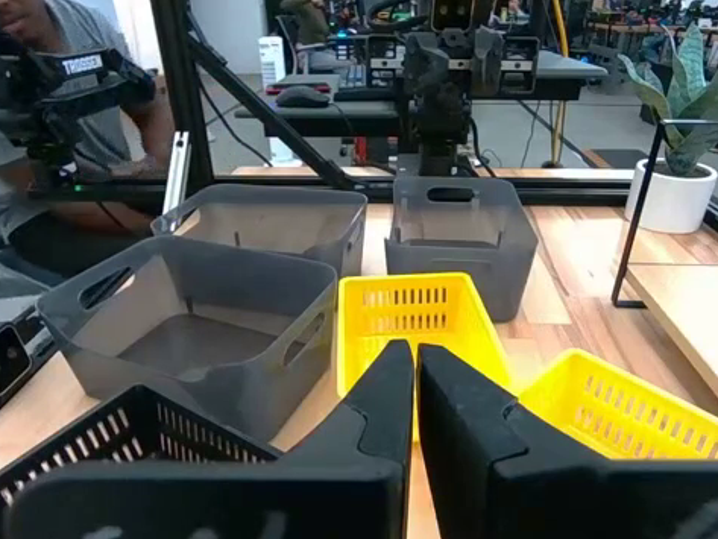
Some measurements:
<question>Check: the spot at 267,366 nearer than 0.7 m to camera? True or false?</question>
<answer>True.</answer>
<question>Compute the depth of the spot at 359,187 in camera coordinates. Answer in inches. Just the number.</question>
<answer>29.5</answer>
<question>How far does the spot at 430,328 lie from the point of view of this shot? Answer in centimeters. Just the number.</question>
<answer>43.9</answer>
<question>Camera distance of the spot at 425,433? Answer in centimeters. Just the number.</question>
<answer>9.1</answer>
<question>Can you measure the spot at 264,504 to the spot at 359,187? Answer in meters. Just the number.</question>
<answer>0.727</answer>
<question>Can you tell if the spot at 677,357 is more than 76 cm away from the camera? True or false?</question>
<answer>False.</answer>
